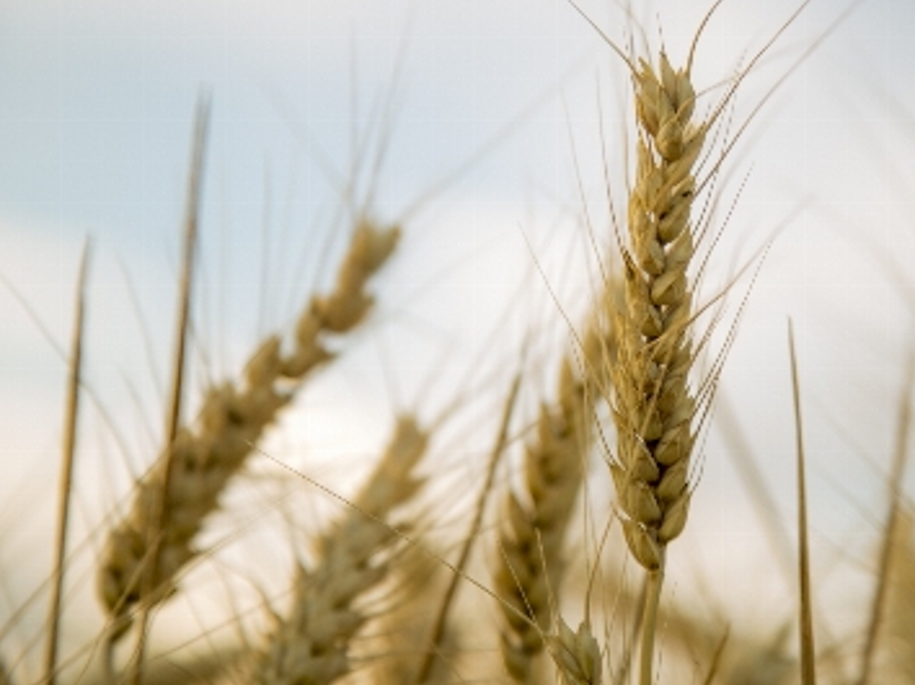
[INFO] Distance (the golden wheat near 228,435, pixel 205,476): 0.9 centimeters
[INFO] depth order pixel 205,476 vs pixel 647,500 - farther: Pixel 205,476
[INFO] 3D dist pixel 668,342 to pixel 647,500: 2.1 centimeters
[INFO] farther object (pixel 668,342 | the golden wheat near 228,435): The golden wheat near 228,435
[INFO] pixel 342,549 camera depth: 26.8 centimeters
